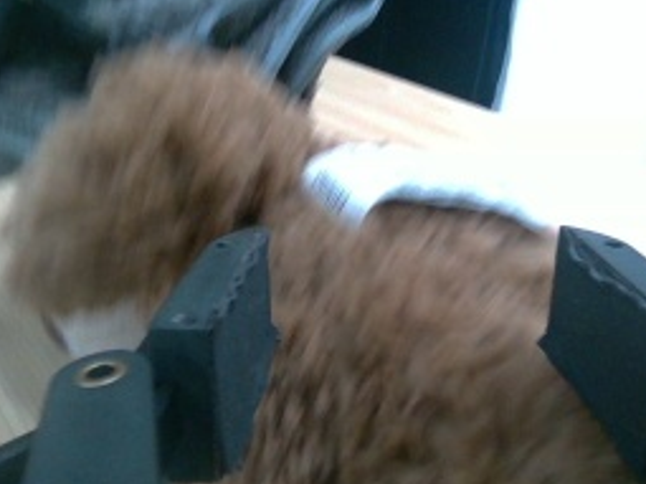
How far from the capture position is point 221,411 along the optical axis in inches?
2.75

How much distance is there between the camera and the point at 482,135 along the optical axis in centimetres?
50.1

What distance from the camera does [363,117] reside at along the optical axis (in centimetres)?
52.6

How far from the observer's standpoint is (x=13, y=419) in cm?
23.2

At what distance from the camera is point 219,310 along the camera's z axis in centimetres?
7.3

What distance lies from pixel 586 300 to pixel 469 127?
1.511 ft

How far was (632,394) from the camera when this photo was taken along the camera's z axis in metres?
0.070

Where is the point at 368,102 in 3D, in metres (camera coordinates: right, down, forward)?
(0.048, -0.143, 0.563)

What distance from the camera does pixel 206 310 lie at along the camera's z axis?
0.073 m

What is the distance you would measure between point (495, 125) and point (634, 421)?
1.609 feet

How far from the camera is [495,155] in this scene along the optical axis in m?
0.462

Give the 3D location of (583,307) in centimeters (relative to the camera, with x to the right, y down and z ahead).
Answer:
(4.0, 1.0, 8.2)

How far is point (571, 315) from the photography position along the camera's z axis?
0.086 m

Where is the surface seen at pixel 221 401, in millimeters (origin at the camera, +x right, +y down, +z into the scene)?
(-12, 20, 69)
